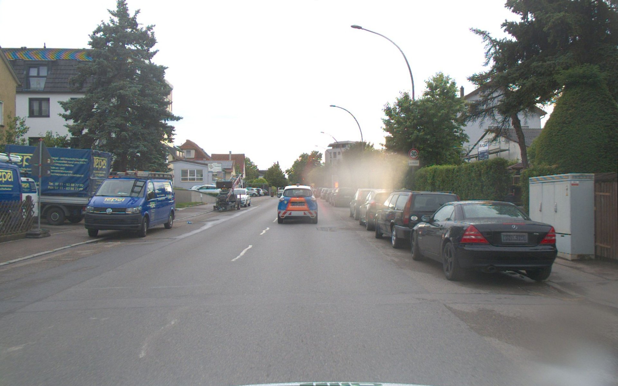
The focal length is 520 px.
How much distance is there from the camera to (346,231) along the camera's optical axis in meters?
16.8

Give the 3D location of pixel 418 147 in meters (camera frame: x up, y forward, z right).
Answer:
(2.39, 30.67, 6.15)

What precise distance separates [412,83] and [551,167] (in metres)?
16.8

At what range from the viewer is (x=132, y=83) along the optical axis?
95.5ft

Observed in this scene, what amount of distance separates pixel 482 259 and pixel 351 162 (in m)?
59.4

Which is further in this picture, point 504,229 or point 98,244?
point 98,244

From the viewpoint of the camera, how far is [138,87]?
28.2 meters

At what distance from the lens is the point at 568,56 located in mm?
14846

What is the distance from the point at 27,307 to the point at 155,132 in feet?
77.3

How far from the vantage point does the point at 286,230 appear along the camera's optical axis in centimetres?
1769

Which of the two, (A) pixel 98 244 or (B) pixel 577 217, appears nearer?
(B) pixel 577 217

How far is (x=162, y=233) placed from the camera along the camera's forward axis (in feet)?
59.9

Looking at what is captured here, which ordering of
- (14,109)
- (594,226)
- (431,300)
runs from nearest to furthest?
(431,300), (594,226), (14,109)

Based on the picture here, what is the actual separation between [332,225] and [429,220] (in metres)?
9.75

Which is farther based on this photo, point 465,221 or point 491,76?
point 491,76

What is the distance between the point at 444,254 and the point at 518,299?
2.37 m

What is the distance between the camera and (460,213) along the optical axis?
884 centimetres

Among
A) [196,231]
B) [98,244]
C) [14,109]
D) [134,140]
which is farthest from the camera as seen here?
[14,109]

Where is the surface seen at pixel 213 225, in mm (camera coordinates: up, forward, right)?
(-1370, 20707, -4001)

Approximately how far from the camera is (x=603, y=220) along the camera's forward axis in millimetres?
10541

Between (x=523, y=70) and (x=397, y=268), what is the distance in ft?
34.4

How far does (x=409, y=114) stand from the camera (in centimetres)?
2821

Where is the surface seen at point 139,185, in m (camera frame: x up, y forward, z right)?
(0.17, 18.70, -6.29)
